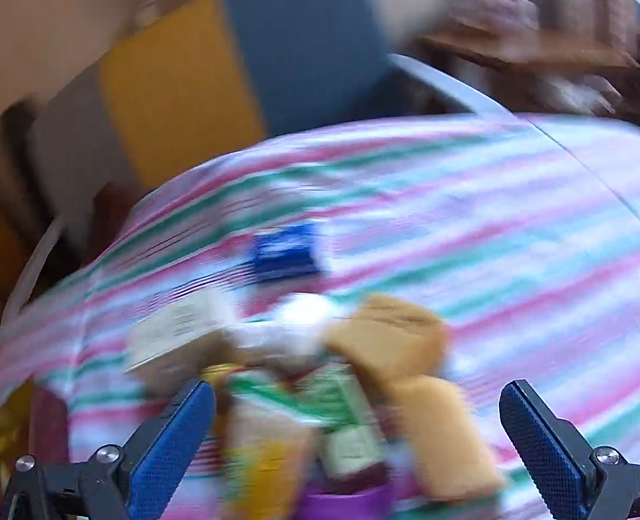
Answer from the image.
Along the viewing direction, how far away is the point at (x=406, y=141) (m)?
Approx. 0.405 m

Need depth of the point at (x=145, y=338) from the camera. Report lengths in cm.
Approx. 26.1 cm

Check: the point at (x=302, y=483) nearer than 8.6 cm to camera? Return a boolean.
False

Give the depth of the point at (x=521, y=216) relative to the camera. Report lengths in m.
Approx. 0.293 m

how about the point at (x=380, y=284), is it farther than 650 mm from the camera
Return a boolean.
False

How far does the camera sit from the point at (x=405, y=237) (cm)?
Approx. 31.8 cm

